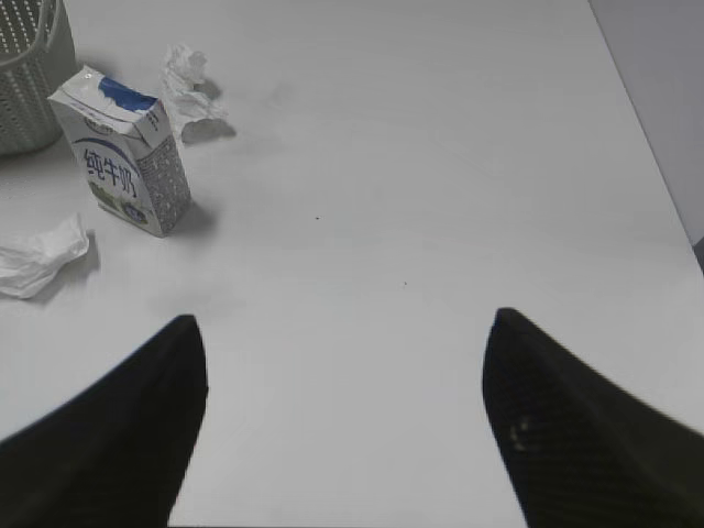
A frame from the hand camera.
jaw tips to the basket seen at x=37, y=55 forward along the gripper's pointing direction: 32 centimetres
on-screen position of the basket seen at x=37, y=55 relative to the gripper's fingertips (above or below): above
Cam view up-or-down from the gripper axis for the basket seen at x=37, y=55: up
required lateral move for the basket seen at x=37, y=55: left
